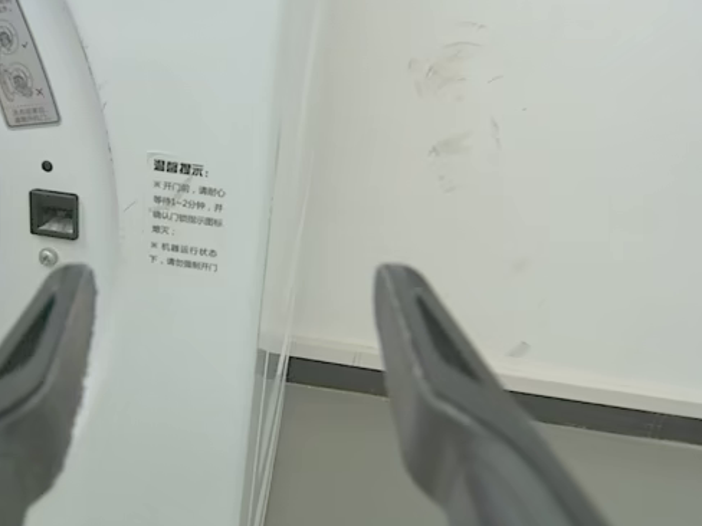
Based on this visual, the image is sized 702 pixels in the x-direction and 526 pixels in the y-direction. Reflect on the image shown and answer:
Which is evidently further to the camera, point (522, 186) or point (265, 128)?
point (522, 186)

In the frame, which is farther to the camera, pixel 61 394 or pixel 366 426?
pixel 366 426

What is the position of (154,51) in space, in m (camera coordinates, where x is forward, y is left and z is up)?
(0.255, 0.073, 0.080)

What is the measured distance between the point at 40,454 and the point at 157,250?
21.5cm

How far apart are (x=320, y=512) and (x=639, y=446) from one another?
0.46 m

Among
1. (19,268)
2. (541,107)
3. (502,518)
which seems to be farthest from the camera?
(541,107)

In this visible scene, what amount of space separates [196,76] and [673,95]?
29.16 inches

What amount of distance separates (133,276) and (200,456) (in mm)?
99

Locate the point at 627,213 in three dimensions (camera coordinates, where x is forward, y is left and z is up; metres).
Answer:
(0.918, -0.325, 0.061)

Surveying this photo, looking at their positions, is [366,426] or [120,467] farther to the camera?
[366,426]

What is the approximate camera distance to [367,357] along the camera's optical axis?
1.01 m

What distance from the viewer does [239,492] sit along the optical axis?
34.7 centimetres

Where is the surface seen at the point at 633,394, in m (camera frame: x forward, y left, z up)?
(1.002, -0.360, -0.170)

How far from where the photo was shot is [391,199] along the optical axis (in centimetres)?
92.4

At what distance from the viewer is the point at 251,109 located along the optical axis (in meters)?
0.27

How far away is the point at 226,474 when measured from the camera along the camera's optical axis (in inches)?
13.42

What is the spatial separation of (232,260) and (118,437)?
0.12 meters

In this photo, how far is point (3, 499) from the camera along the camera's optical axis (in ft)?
0.24

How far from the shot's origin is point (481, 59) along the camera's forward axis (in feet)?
2.80

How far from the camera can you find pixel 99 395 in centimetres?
32.2

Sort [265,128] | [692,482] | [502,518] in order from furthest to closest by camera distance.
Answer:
[692,482]
[265,128]
[502,518]

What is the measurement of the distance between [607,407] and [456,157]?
1.313ft

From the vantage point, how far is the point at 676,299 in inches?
37.76
